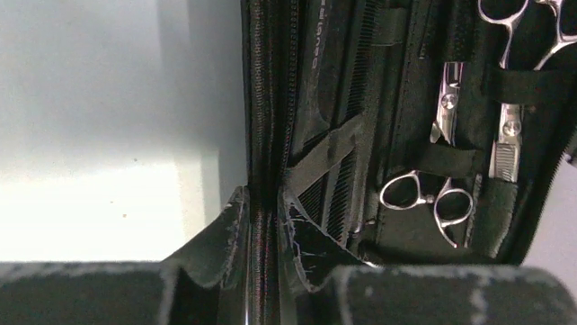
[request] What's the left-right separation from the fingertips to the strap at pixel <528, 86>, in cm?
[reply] From here, 12.8 cm right.
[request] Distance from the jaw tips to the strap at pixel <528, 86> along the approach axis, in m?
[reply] The strap at pixel <528, 86>: 0.062 m.
